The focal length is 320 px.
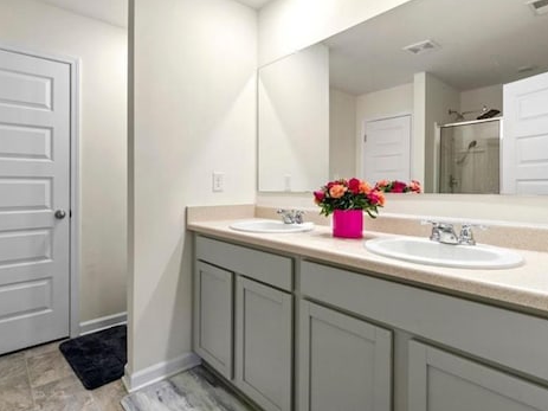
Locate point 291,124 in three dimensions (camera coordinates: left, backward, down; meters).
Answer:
(-0.11, -2.10, -0.53)

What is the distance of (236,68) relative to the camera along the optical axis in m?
2.15

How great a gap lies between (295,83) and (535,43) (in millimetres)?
1188

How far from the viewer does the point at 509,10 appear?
1.28 m

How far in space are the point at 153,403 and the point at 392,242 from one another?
4.66ft

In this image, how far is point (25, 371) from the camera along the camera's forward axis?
6.13ft

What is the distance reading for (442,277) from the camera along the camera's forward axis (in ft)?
2.90

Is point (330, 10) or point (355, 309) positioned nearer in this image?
point (355, 309)

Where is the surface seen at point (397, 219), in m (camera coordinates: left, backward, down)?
(-0.58, -1.58, 0.06)

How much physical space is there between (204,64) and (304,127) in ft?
2.47

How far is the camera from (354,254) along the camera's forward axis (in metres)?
1.11

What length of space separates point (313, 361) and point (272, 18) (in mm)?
2076

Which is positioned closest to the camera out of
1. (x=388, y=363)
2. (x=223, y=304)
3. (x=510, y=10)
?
(x=388, y=363)

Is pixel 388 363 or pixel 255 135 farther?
pixel 255 135

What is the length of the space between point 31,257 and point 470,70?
2760 millimetres

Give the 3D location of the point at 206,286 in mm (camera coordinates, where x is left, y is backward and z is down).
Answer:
(393, -1834, 457)

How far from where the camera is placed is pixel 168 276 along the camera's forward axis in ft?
6.16

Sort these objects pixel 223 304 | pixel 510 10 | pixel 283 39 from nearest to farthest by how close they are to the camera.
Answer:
pixel 510 10 → pixel 223 304 → pixel 283 39

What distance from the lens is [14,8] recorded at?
1.97 m

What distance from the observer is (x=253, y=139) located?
2.29 m

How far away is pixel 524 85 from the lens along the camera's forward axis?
1.28 meters

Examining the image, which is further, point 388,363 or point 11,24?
point 11,24

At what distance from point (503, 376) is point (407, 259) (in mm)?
337
